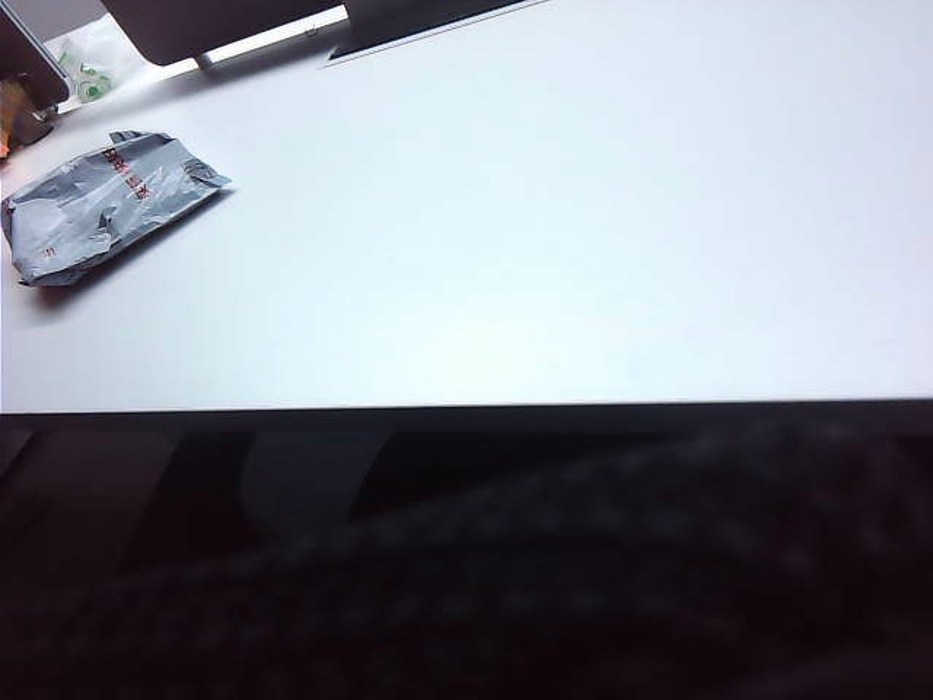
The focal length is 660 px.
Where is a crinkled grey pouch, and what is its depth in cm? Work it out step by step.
Pixel: (102, 204)
Endpoints: (12, 257), (187, 150)
Span in pixels = sqrt((187 - 12)**2 + (257 - 150)**2) = 205 px
True span ~ 21.6 cm
Depth = focal length * true span / span in pixels = 660 * 21.6 / 205 = 69.5 cm
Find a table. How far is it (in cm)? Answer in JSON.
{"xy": [583, 204], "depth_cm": 46.1}
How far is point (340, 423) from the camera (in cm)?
41.3
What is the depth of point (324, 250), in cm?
55.1
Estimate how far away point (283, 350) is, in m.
0.473
